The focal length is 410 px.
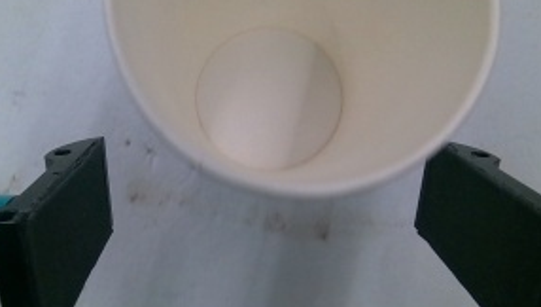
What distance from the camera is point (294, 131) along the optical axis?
155 mm

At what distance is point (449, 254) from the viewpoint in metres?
0.094

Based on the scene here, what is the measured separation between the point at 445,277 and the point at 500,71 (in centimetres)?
8.0

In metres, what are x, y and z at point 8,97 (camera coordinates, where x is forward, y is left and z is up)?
(0.147, 0.100, 0.021)

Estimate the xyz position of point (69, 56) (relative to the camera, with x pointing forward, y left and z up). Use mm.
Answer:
(151, 78, 38)

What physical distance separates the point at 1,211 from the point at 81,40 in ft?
0.346

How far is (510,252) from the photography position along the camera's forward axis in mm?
78

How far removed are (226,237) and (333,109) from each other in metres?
0.062

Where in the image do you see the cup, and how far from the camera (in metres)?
(299, 73), 0.158 metres

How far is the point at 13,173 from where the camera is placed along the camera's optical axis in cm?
14.4

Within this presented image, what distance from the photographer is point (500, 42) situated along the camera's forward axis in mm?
166

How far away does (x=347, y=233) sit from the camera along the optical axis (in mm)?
152

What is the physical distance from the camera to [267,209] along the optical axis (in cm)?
15.1

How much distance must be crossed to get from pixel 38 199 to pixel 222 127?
3.49 inches

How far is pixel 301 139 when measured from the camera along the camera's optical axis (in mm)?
155
